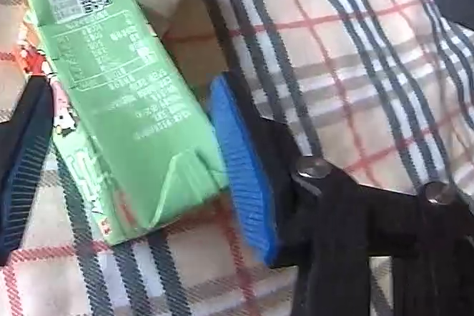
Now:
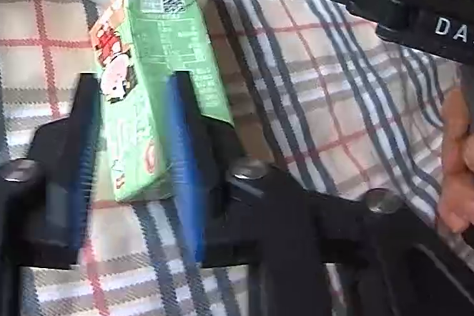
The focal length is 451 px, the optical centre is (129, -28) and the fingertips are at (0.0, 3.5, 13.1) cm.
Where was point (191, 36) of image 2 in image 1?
[130, 35]
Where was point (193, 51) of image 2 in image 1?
[137, 53]
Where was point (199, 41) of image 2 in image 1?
[141, 39]
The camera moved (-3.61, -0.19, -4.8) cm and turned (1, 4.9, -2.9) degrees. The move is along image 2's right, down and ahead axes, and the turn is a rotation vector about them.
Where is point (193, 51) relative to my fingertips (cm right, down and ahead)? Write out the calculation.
Same point in image 1: (137, 53)
Lens distortion: small
With the camera's turn undone = (137, 53) rotated by (-1, -4.9, 2.9) degrees = (94, 61)
Parallax in x = 94 − 193 = -99 px
Pixels from centre = 94 − 129 = -35 px
Depth = (focal length × move right − pixels from centre × move ahead) ÷ parallax = (451 × (-3.61) − (-35) × (-4.8)) ÷ (-99) = (-1628.11 − 168) ÷ (-99) = -1796.11 ÷ (-99) = 18.1 cm
Right of the camera = (x − centre x) × depth ÷ focal length = (193 − 129) × 18.1 ÷ 451 = 2.6 cm
Down from the camera = (y − centre y) × depth ÷ focal length = (51 − (-28)) × 18.1 ÷ 451 = 3.2 cm
From the fingertips = (right, down, depth) − fingertips = (2.6, 3.2, 18.1) − (0.0, 3.5, 13.1) = (2.6, -0.3, 5.0) cm
Between the fingers? no
